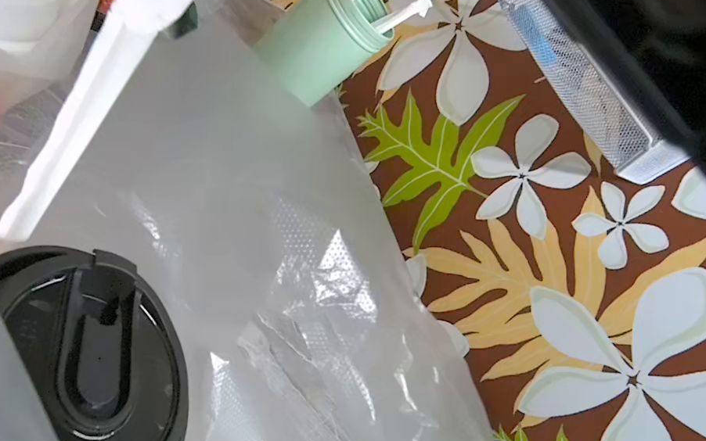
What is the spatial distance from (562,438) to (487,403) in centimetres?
9.9

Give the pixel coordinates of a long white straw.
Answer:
(98, 87)

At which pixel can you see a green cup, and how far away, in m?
(318, 50), 0.631 m

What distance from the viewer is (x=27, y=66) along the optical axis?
0.602ft

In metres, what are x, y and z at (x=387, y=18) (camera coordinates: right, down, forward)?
(0.032, -0.221, 0.677)

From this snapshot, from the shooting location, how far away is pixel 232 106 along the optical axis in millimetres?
616

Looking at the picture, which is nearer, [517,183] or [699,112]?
[699,112]

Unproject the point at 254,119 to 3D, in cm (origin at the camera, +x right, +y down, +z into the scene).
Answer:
(-12.4, -11.5, 64.9)

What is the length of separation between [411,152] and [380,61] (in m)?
0.156

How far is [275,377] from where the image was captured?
1.563 feet

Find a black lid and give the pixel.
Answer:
(90, 373)

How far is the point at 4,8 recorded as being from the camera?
17.3 centimetres

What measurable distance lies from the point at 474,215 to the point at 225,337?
1.603 feet

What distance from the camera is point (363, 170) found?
841mm

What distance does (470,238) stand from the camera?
837mm

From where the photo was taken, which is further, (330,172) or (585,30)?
(330,172)

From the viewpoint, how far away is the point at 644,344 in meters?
0.721

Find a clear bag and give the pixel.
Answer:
[293, 270]

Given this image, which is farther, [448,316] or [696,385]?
[448,316]

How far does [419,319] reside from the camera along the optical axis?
0.774 m

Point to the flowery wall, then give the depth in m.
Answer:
[657, 364], 0.714 m

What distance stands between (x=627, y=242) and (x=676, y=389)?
16.9 cm
